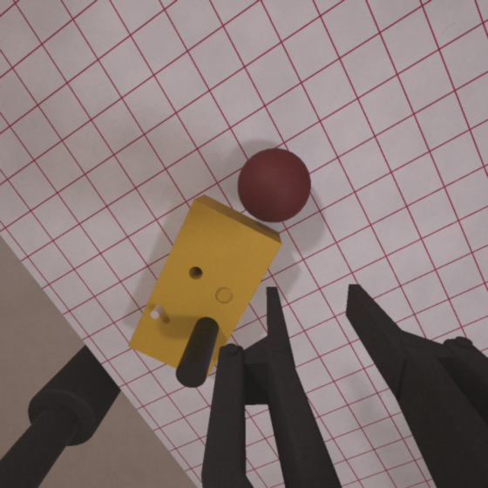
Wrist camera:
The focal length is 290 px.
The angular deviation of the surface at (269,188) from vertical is 82°.
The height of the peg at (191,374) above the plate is 3 inches.
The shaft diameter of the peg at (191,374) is 1 inch.
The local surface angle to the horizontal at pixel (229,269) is 0°.
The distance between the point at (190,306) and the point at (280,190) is 6 inches.
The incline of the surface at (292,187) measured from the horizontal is 25°.
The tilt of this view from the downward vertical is 15°.
